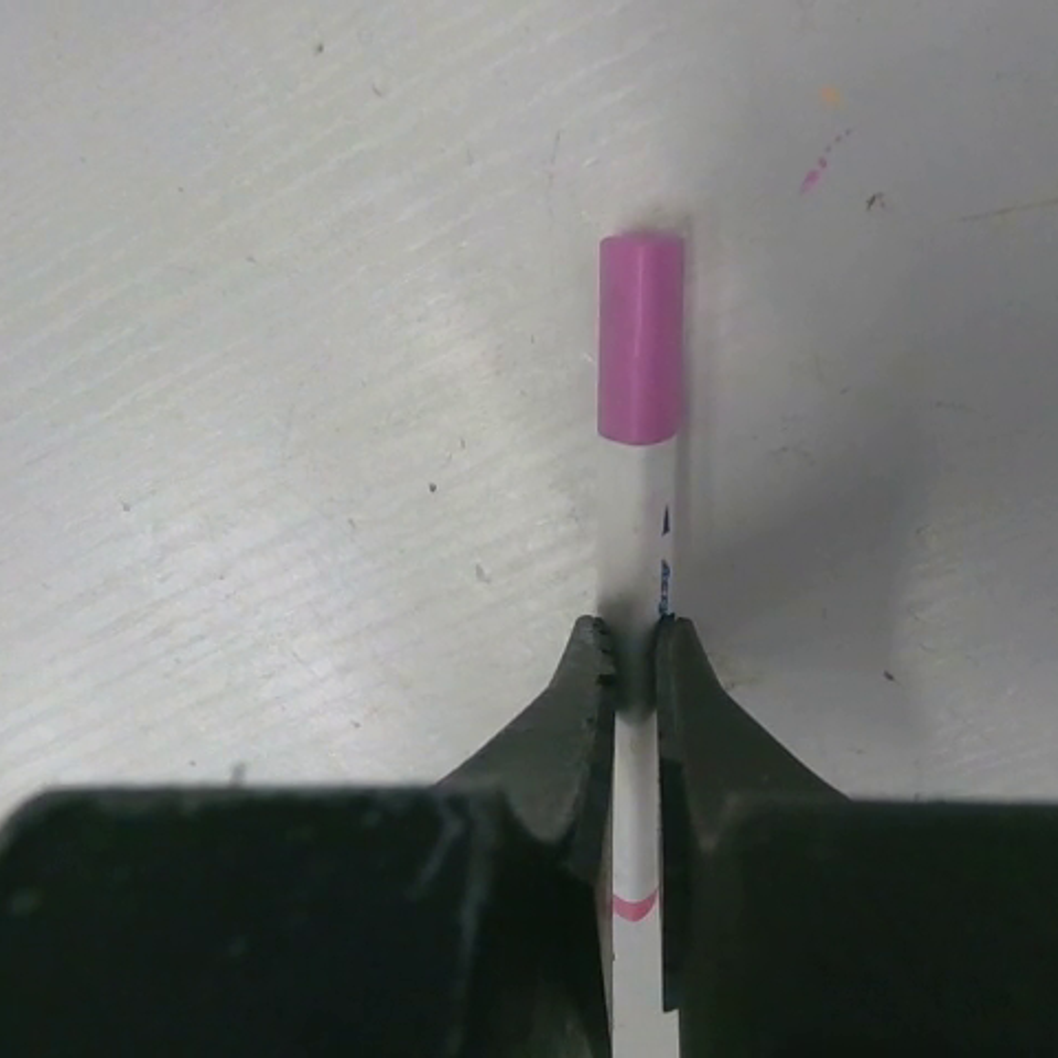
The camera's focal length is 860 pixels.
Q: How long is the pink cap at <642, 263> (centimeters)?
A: My estimate is 3.1 centimeters.
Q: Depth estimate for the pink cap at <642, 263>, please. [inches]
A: Maybe 5.0 inches.
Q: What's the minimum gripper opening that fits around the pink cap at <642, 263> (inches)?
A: Around 0.5 inches, I'd say.
